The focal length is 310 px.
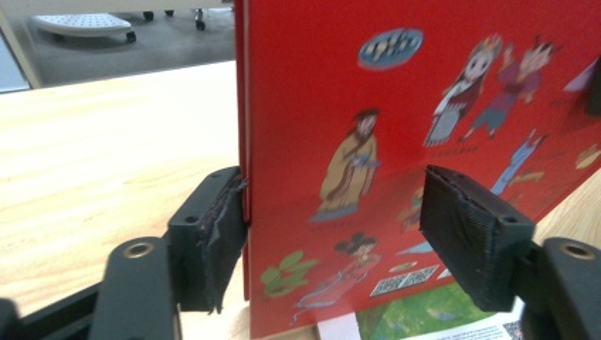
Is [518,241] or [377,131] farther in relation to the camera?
[377,131]

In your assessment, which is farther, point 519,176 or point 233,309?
point 233,309

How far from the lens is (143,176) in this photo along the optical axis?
274 mm

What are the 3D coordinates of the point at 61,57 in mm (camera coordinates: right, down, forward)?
(-1155, -546, 1472)

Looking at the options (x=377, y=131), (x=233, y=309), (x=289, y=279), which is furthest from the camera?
(x=233, y=309)

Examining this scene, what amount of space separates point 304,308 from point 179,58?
5.674 ft

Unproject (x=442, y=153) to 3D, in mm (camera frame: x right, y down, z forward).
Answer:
(45, -5, 98)

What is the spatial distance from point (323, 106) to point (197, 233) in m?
0.04

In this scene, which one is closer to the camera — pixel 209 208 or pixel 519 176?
pixel 209 208

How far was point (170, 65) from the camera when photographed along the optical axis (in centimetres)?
156.3

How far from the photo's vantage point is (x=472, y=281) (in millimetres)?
75

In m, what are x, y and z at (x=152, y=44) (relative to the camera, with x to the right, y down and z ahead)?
(-0.825, -0.698, 1.696)

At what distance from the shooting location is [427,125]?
101 mm

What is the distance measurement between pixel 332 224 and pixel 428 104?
51mm

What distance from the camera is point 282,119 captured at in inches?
2.76

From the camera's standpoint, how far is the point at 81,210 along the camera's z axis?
239 millimetres

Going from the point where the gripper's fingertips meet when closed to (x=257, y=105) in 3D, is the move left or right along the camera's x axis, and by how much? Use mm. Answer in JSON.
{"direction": "left", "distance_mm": 19}

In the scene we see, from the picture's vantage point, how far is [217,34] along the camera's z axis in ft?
6.28

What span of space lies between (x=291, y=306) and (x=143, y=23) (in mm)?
2189

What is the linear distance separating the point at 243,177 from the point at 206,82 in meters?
0.35

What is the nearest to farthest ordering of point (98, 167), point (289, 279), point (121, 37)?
point (289, 279) → point (98, 167) → point (121, 37)

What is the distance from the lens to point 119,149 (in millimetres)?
292

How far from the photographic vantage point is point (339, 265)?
152 millimetres

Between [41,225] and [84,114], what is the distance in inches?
5.68

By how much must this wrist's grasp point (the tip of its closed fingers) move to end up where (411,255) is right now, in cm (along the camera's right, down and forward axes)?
(5.2, 4.0, 5.6)

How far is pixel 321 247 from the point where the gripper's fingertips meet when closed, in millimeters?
25

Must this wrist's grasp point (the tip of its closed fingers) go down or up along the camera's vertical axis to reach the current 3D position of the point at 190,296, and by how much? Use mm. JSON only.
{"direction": "down", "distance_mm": 22}
